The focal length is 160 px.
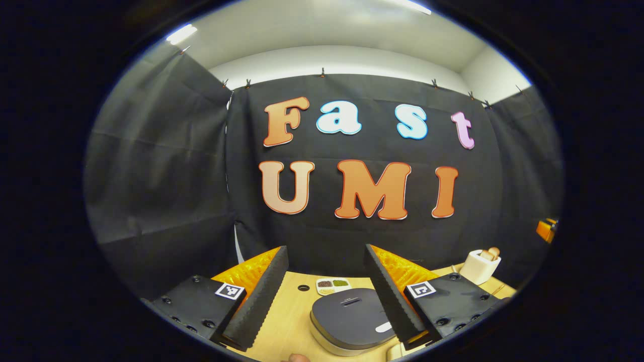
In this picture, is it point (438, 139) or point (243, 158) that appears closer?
point (438, 139)

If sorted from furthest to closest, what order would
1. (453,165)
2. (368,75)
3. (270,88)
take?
(270,88) → (368,75) → (453,165)

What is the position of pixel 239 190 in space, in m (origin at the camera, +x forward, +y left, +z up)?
(0.898, 0.494, -0.047)

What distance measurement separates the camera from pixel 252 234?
0.923 m

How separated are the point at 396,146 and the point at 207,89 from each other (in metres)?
1.157

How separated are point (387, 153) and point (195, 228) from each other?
3.432 feet

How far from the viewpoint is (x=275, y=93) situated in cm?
84.8

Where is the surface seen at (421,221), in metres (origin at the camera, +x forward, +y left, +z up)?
(0.703, -0.528, -0.226)

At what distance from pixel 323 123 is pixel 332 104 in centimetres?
14.5

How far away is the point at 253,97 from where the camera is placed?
871mm

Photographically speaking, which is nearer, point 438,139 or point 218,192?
point 438,139

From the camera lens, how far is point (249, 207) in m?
0.909

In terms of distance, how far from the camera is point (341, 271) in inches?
30.45

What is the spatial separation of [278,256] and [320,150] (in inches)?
28.15

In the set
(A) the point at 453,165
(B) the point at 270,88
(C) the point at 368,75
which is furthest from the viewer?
(B) the point at 270,88

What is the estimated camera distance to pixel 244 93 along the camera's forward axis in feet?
2.890

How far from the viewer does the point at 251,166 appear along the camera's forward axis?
35.00 inches

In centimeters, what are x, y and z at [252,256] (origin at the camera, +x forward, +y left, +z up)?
(90.6, 45.6, -55.6)

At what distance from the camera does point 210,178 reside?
0.752m

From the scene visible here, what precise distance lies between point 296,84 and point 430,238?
1314mm

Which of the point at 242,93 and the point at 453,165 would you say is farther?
the point at 242,93

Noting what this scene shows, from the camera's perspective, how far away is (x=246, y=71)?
886 millimetres

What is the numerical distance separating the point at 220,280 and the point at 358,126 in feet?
2.768
